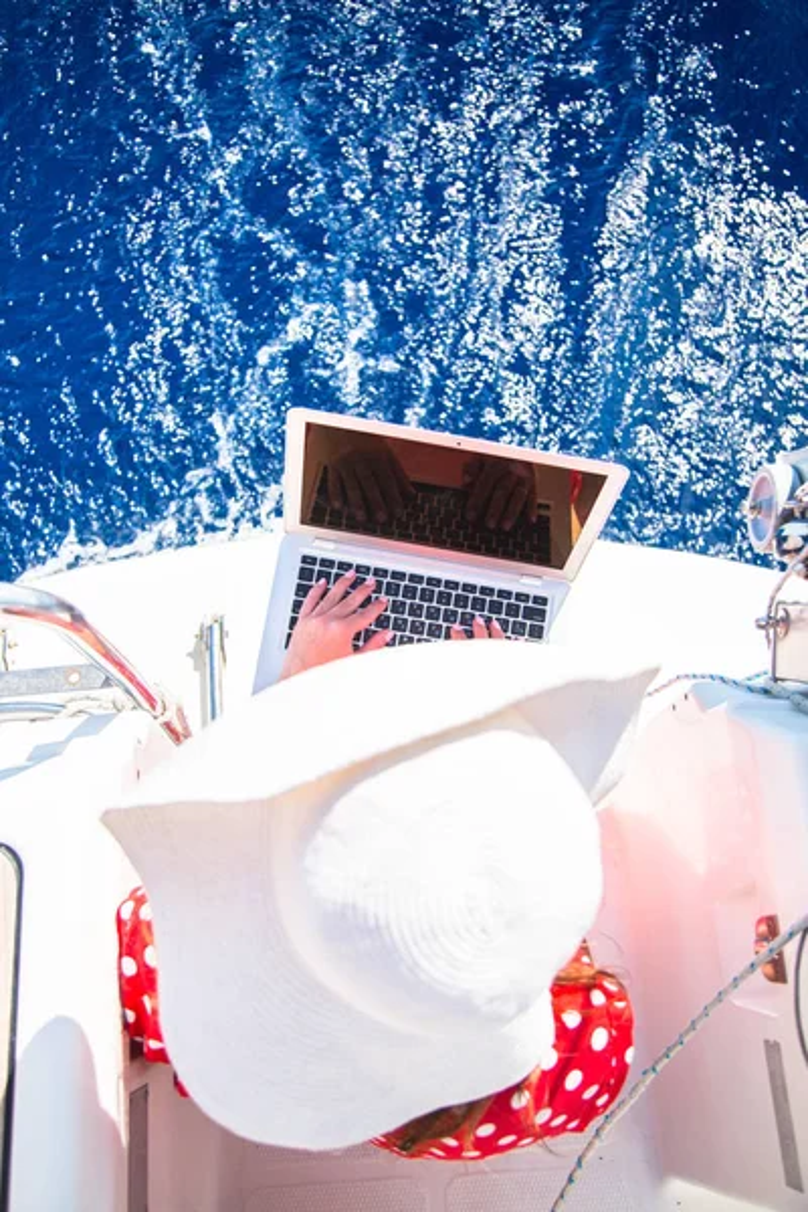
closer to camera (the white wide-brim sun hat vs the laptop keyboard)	white wide-brim sun hat
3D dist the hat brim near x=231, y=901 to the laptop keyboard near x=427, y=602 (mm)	690
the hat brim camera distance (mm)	865
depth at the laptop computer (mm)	1491
